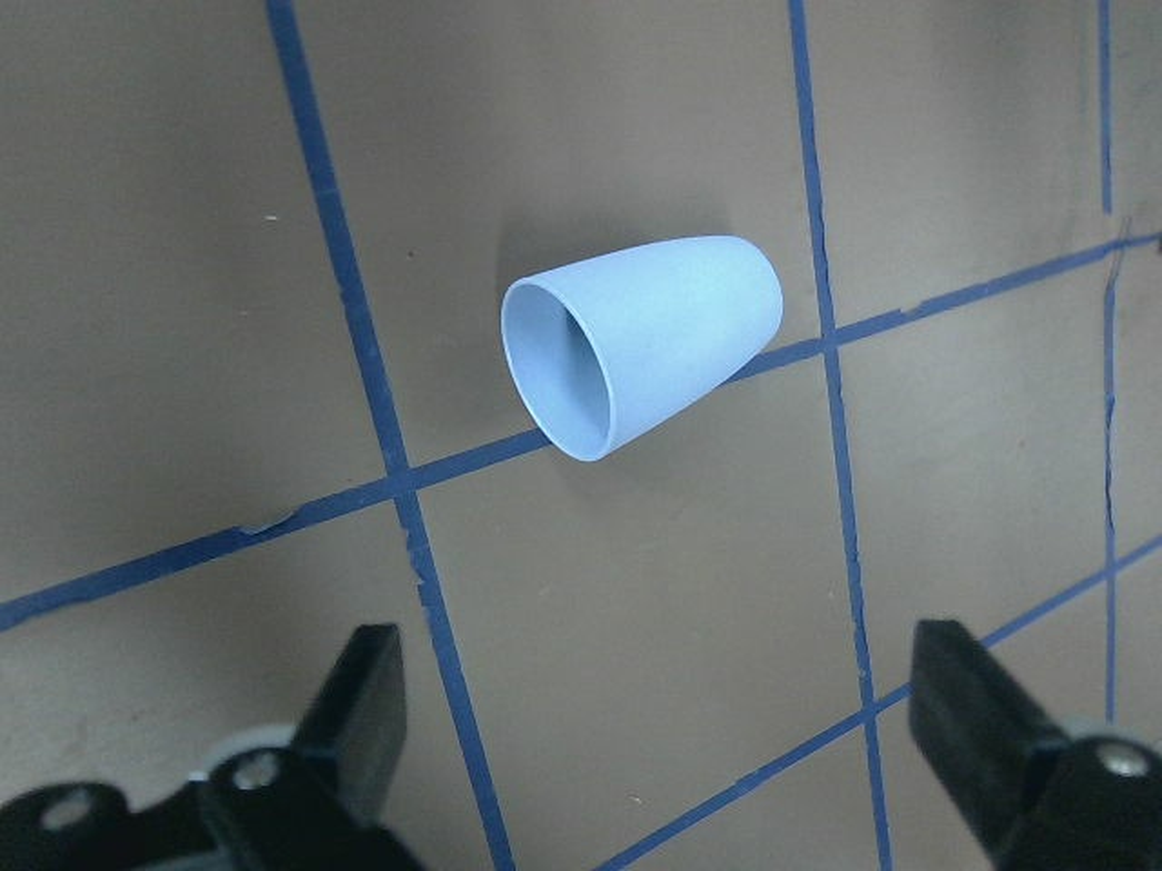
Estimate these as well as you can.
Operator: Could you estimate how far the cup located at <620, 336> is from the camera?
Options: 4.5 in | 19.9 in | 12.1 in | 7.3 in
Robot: 12.1 in
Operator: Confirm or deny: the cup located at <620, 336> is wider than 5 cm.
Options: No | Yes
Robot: Yes
